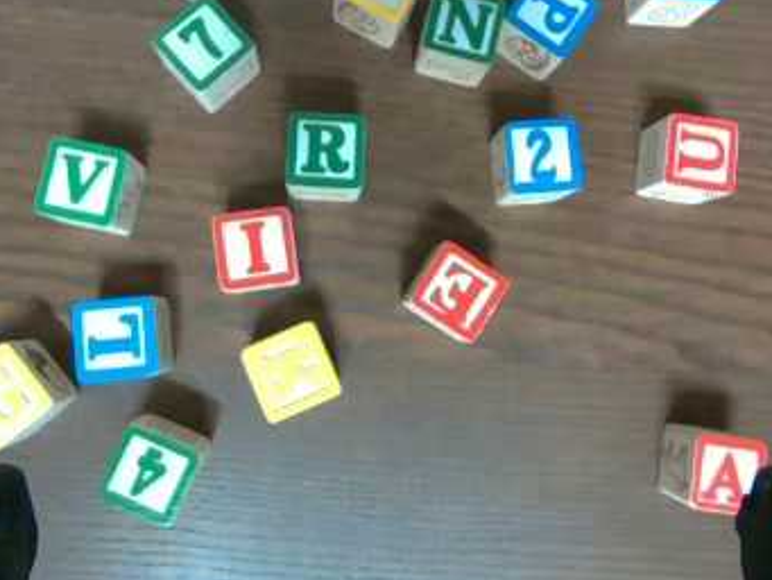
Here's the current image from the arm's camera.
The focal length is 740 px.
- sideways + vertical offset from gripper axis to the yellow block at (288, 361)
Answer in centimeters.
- To line the gripper up with the yellow block at (288, 361) in its own frame, it should move 3.5 cm to the left and 8.8 cm down.
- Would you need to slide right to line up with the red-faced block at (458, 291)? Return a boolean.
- true
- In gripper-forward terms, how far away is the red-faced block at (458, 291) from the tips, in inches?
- Around 7.1 in forward.
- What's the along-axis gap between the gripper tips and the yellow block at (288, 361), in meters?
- Something like 0.161 m.
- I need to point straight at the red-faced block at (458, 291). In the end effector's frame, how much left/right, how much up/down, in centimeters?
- Move 3.0 cm to the right and 6.8 cm down.
